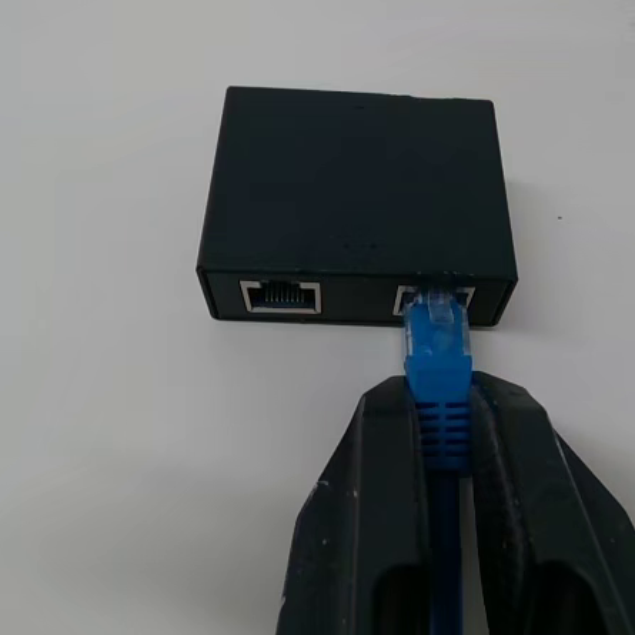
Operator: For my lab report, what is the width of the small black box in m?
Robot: about 0.055 m
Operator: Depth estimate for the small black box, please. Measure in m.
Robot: about 0.103 m
